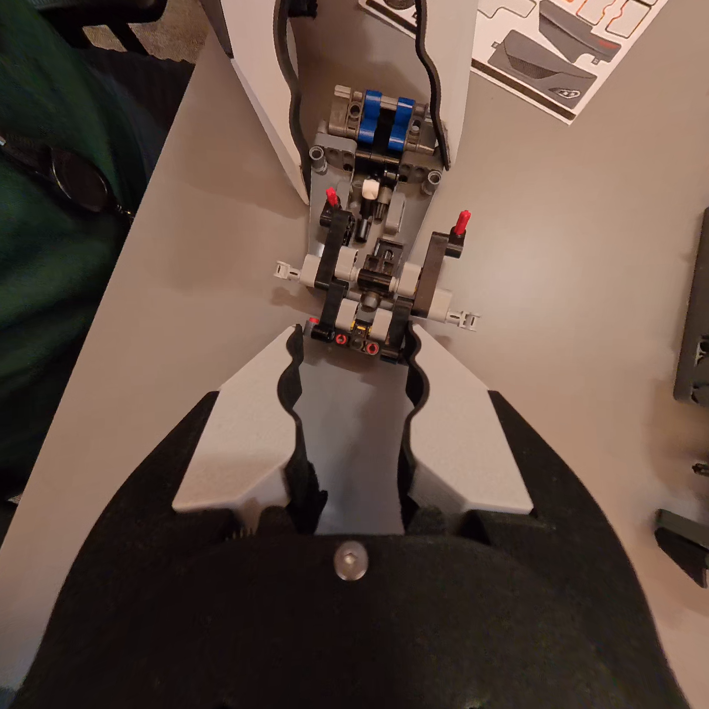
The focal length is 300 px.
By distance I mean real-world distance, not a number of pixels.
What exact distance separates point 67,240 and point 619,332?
1.007ft

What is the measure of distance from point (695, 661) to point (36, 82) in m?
0.43

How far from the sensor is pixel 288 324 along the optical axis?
17.1cm

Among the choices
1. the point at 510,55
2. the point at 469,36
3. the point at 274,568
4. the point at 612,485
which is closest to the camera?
the point at 274,568

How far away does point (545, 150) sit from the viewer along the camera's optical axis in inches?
6.52

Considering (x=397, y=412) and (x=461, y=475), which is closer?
(x=461, y=475)

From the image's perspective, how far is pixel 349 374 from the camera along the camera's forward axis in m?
0.17

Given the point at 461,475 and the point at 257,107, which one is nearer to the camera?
the point at 461,475

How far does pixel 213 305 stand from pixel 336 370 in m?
0.08

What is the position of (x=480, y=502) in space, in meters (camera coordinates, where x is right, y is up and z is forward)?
(0.026, -0.031, 0.062)

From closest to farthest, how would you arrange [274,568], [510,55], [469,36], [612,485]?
[274,568] → [469,36] → [612,485] → [510,55]

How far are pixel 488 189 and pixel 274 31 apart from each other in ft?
0.40

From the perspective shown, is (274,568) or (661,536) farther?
(661,536)

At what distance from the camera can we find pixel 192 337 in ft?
0.58

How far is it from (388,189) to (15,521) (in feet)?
0.94

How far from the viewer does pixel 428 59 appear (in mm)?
120

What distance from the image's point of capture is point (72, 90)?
175 millimetres

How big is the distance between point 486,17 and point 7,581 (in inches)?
17.00

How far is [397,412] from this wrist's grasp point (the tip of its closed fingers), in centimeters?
5.2

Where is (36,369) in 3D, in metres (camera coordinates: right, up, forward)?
(-0.196, -0.009, 0.183)

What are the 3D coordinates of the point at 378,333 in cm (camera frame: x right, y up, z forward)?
(1.2, 1.0, 14.3)

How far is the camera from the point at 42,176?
155 mm

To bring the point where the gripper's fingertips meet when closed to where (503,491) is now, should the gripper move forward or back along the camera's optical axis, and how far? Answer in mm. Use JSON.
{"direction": "back", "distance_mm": 88}

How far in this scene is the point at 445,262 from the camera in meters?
0.17

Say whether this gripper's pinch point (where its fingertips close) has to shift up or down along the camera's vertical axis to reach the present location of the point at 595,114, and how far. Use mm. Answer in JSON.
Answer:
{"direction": "up", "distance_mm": 118}

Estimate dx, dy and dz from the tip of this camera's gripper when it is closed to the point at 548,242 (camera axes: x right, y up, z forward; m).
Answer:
(0.104, 0.046, 0.008)

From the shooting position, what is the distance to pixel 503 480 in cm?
6.6
